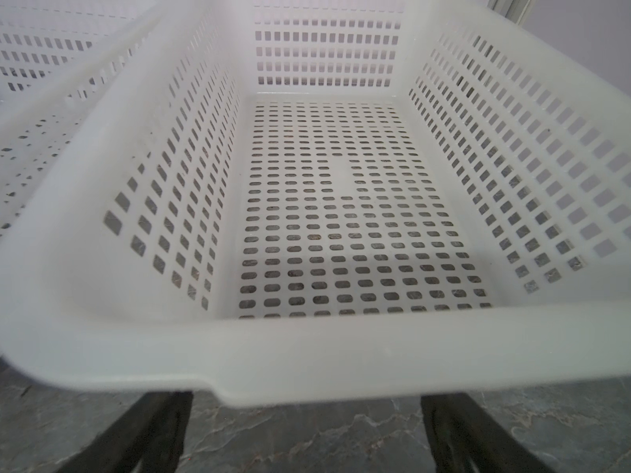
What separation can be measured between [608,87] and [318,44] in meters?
0.266

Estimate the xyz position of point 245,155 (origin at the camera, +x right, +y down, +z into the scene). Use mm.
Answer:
(-67, -73, 250)

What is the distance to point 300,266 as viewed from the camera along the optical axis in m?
0.186

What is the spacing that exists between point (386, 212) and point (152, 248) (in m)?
0.171

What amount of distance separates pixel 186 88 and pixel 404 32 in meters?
0.274

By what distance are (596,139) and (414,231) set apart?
0.108 m

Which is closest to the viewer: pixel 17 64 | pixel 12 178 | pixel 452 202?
pixel 12 178

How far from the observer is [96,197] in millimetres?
89

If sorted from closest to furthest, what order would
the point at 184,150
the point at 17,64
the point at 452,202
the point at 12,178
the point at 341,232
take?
the point at 12,178 → the point at 184,150 → the point at 341,232 → the point at 452,202 → the point at 17,64

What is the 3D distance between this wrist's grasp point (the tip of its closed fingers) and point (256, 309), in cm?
8.0

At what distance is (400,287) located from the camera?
18.5 centimetres

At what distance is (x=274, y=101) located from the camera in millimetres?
315

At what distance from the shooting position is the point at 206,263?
15.9 cm

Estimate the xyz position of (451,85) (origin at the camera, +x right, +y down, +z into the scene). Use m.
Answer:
(0.130, -0.136, 0.256)

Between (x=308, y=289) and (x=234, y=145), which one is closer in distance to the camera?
(x=308, y=289)

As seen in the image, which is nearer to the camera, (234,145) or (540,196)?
(540,196)

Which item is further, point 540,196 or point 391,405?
point 540,196

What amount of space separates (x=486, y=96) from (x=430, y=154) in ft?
0.204

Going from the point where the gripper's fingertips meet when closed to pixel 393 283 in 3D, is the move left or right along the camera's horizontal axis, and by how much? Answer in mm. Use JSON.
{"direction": "right", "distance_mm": 58}

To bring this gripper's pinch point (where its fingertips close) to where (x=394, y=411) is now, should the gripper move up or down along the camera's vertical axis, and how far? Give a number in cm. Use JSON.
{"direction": "down", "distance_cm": 4.1}

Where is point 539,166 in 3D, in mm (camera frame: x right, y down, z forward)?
(141, -42, 173)

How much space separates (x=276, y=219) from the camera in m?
0.212

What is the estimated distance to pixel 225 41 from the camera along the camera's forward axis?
0.833 ft

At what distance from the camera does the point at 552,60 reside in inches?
6.89

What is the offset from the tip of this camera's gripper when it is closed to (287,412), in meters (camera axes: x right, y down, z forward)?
(-0.010, 0.040, 0.047)

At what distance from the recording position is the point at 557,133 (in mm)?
165

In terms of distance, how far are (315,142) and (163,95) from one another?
0.156m
